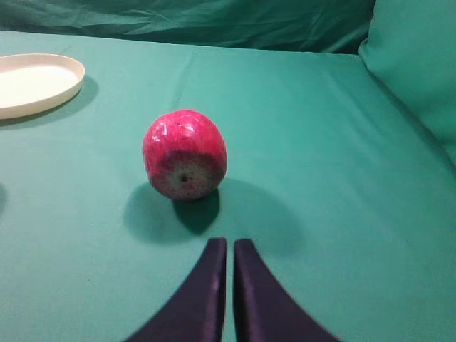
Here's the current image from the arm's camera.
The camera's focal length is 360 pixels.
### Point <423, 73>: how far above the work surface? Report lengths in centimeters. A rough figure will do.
6 centimeters.

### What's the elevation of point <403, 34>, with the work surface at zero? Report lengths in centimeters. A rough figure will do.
8 centimeters.

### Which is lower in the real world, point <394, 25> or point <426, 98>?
Point <426, 98>.

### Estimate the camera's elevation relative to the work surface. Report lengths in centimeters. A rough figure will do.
24 centimeters.

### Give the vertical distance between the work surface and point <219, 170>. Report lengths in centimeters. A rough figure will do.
4 centimeters.

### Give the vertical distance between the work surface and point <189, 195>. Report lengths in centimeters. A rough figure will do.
2 centimeters.

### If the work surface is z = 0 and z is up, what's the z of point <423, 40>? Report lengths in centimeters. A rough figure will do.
9 centimeters.

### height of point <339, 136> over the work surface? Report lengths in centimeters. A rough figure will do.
0 centimeters.

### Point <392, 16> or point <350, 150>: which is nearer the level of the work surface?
Point <350, 150>.

